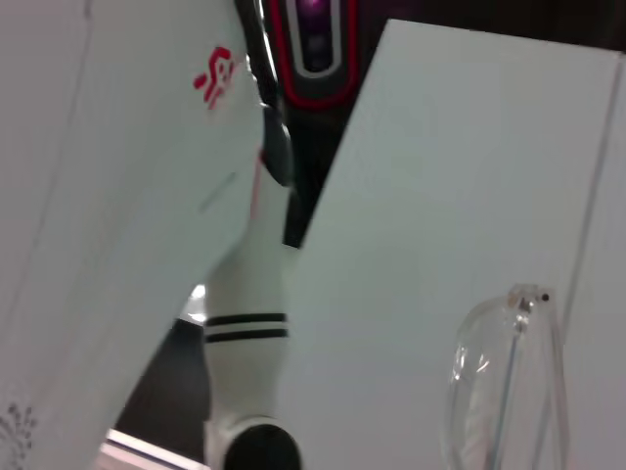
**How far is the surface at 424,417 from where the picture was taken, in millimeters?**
Approx. 780mm.

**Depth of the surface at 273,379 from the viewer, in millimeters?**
Approx. 458mm.

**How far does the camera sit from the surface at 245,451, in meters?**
Approx. 0.403m.

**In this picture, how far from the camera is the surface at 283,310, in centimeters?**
Approx. 47.6cm.

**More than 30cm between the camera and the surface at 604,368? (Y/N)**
Y.

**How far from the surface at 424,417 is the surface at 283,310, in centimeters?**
Approx. 39.0cm.

